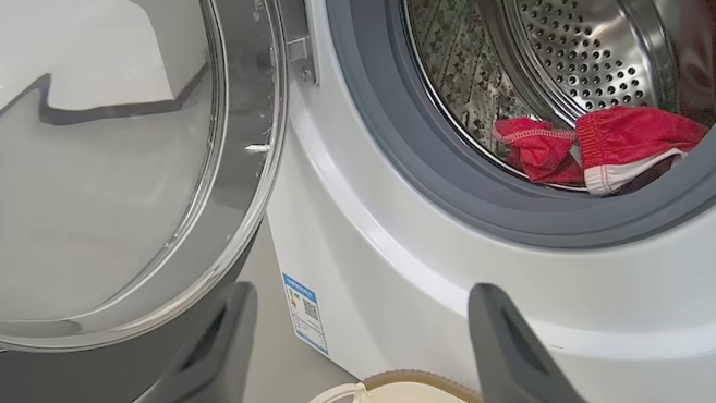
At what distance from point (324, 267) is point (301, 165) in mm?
124

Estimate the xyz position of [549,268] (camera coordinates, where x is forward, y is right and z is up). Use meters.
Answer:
(0.402, 0.143, -0.051)

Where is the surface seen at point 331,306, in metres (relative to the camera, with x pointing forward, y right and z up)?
(0.627, -0.033, -0.126)

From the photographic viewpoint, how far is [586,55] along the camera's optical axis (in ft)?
2.28

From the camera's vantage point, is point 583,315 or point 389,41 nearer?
point 583,315

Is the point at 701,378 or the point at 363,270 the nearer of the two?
the point at 701,378

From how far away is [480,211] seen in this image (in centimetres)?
43.1

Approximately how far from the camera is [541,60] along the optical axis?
0.74 m

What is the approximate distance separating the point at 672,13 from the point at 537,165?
30.8 cm

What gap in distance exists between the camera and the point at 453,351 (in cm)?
49.4

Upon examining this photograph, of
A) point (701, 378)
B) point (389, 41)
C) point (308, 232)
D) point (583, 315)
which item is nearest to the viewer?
point (701, 378)

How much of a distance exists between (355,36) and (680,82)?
1.324ft

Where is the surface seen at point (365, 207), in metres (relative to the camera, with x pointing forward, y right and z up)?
(0.529, 0.006, -0.006)

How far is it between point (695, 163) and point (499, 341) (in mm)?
275

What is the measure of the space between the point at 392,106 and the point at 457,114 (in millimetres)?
87

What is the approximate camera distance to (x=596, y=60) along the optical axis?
0.69m

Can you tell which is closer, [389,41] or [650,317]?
[650,317]

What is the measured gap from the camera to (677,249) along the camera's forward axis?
0.33 metres

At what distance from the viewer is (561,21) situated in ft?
2.32

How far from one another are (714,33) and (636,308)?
1.256ft

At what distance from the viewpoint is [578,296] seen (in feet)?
1.29

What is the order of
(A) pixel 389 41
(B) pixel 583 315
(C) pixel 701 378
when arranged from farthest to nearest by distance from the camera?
(A) pixel 389 41 → (B) pixel 583 315 → (C) pixel 701 378

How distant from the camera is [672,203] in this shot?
1.043 ft
